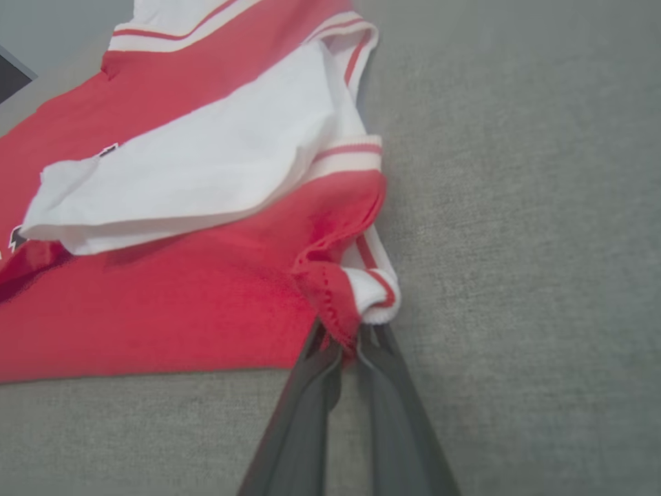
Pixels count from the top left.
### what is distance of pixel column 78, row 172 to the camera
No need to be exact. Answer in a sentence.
The camera is 160 millimetres from pixel column 78, row 172.

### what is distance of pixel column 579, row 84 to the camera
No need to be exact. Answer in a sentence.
The camera is 117 millimetres from pixel column 579, row 84.

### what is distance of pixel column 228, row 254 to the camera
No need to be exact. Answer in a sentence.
The camera is 133 millimetres from pixel column 228, row 254.

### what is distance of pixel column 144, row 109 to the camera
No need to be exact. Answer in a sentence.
The camera is 211 millimetres from pixel column 144, row 109.

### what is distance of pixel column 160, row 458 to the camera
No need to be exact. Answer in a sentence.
The camera is 127 millimetres from pixel column 160, row 458.

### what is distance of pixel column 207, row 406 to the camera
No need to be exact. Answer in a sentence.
The camera is 126 millimetres from pixel column 207, row 406.

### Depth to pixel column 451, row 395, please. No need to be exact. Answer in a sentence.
It's 96 millimetres away.

